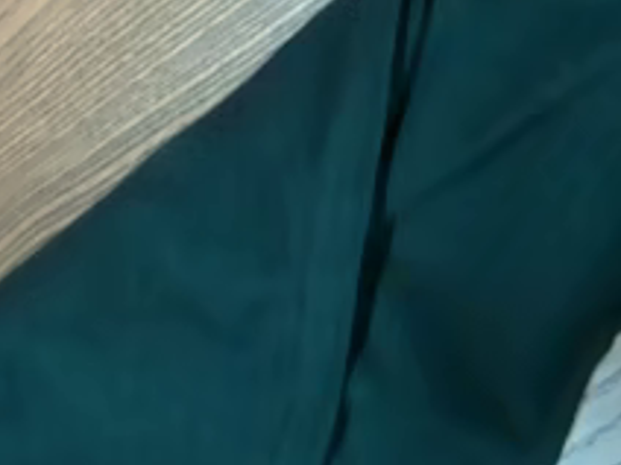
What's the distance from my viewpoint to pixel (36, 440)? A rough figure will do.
Close to 36 cm.

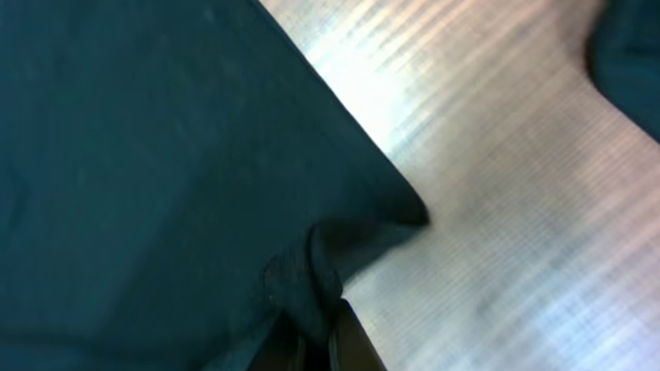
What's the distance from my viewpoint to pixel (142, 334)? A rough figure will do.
Close to 26 cm.

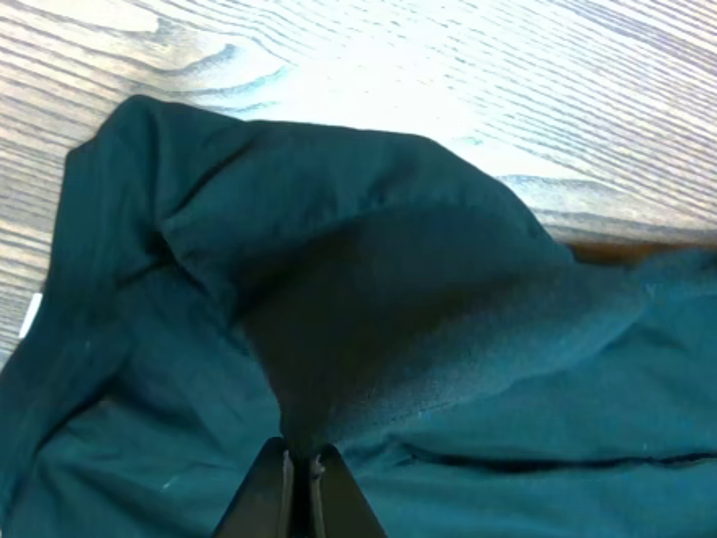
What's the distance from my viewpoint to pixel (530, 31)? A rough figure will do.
Close to 31 cm.

